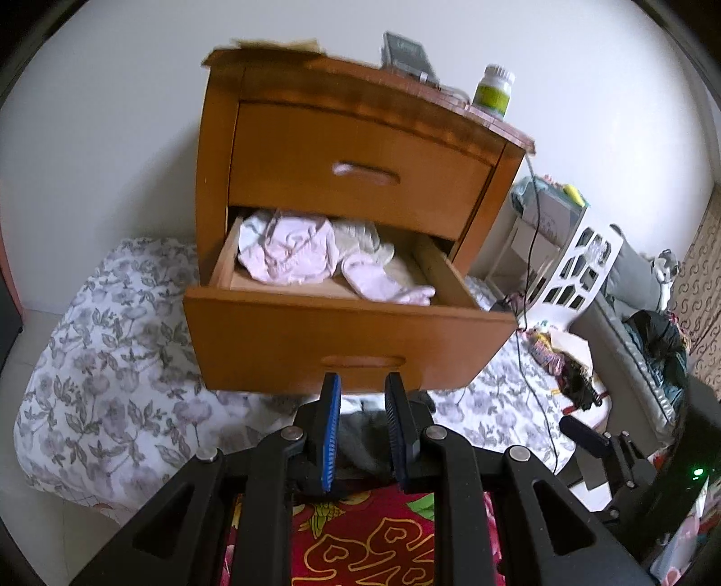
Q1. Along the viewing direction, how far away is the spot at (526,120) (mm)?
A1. 609 mm

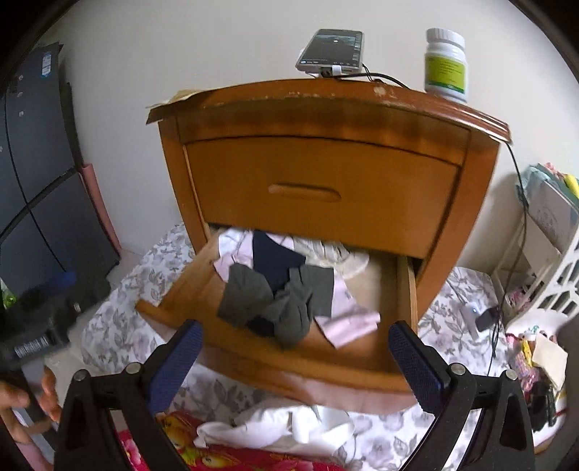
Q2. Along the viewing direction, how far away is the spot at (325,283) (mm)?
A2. 355 mm

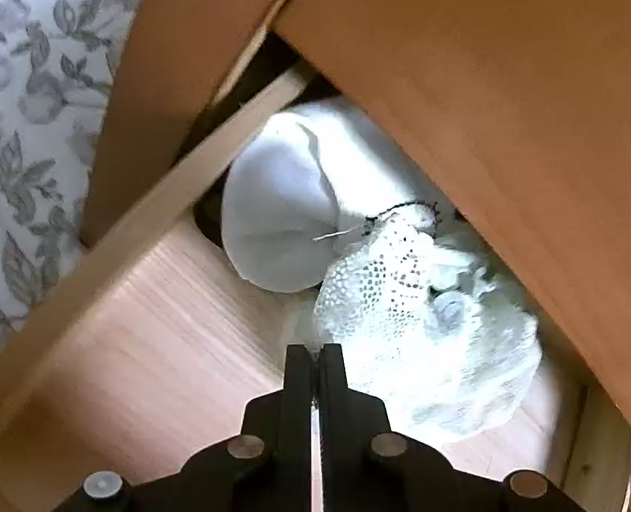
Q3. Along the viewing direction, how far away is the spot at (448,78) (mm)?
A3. 120 mm

